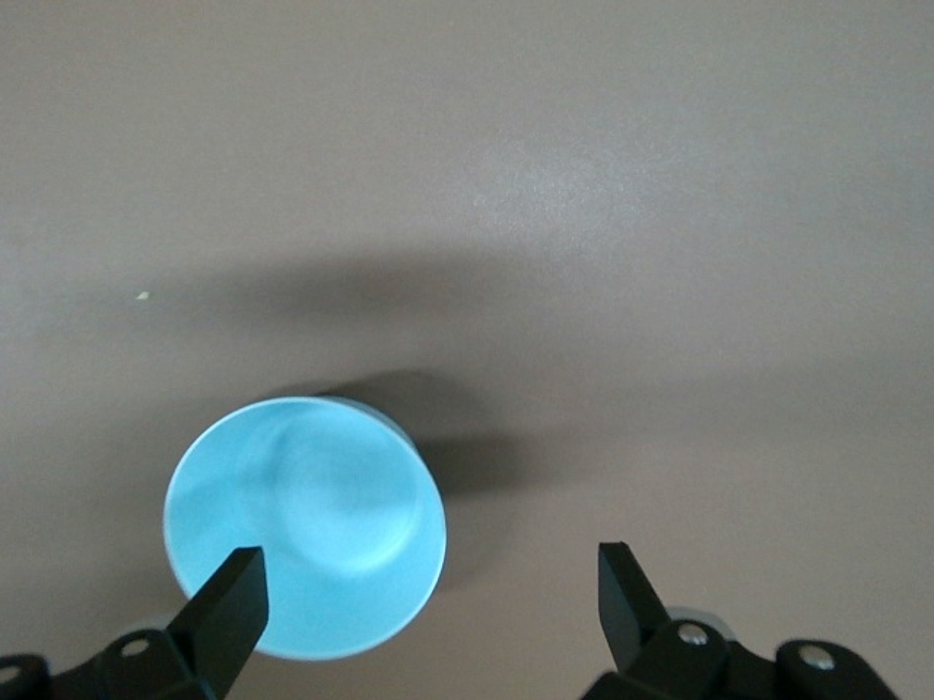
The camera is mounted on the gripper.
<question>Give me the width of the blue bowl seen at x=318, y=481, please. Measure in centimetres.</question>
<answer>12.1 centimetres.</answer>
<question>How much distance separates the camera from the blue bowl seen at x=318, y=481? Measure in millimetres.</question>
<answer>284 millimetres.</answer>
